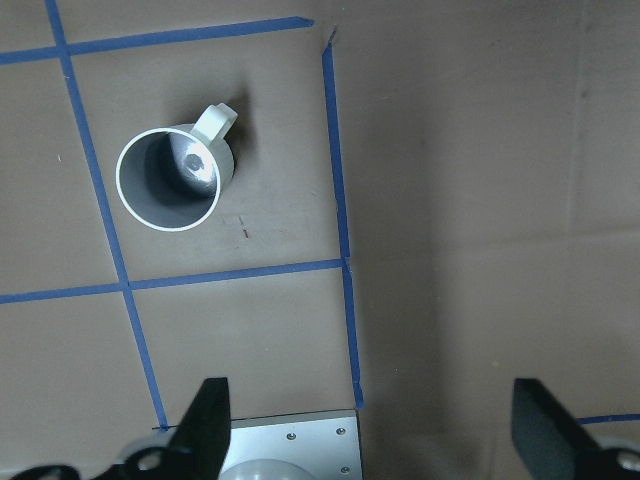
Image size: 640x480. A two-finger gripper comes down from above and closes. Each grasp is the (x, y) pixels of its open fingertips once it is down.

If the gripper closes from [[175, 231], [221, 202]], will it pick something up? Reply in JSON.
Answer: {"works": false, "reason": "finger_hits_object"}

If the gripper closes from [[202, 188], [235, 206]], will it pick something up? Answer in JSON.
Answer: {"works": true}

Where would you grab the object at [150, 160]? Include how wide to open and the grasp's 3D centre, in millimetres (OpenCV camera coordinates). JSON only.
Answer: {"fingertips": [[173, 121], [218, 220]], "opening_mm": 89, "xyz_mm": [-106, -59, 393]}

